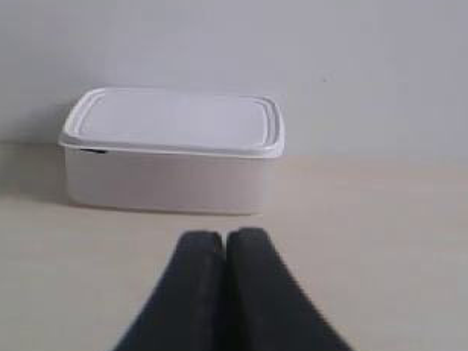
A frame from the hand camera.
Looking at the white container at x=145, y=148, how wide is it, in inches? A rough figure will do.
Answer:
about 7 inches
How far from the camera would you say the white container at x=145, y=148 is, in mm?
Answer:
about 602 millimeters
